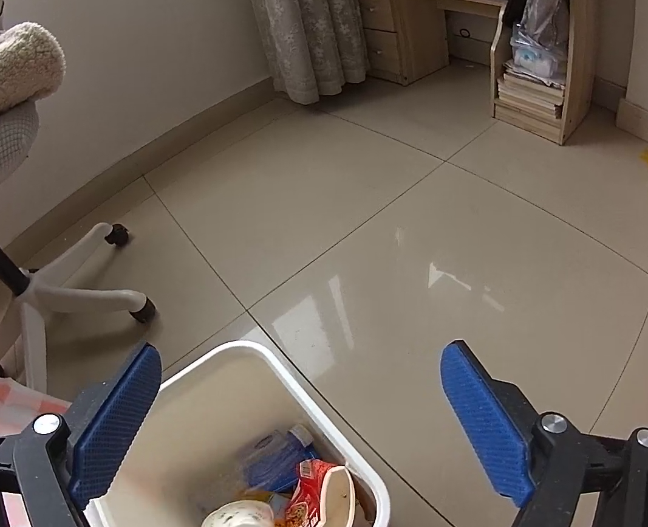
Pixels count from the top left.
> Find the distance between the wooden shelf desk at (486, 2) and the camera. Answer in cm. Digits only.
85.3
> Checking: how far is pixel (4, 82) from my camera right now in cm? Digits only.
30.5
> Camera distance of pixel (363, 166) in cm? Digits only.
92.9
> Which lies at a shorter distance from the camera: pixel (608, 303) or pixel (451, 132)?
pixel (608, 303)
